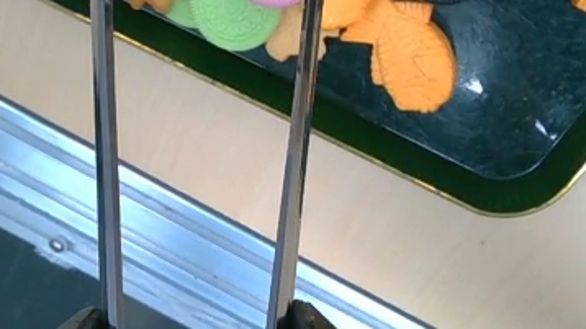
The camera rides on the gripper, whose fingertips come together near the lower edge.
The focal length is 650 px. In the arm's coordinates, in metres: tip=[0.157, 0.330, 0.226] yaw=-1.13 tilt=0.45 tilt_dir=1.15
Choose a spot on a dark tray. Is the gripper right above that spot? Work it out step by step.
Dark tray: pixel (550, 84)
Going straight down, the gripper lands at: (330, 74)
Offset right in the picture ≈ 0.096 m
Offset up in the picture ≈ 0.002 m
Picture right, in the arm's axes = (cos(yaw), sin(yaw)) = (cos(-1.13), sin(-1.13)) = (0.427, -0.904)
Picture up, in the arm's axes = (-sin(yaw), cos(yaw)) = (0.904, 0.427)
Move = offset right × picture right + offset up × picture up = 0.096 × (0.427, -0.904) + 0.002 × (0.904, 0.427) = (0.043, -0.086) m
New position = tip + move = (0.157, 0.330) + (0.043, -0.086) = (0.200, 0.244) m
Length of the move = √(0.043² + (-0.086)²) = 0.096 m
Lined up (within 0.02 m)? 0.096 ≥ 0.02, so no
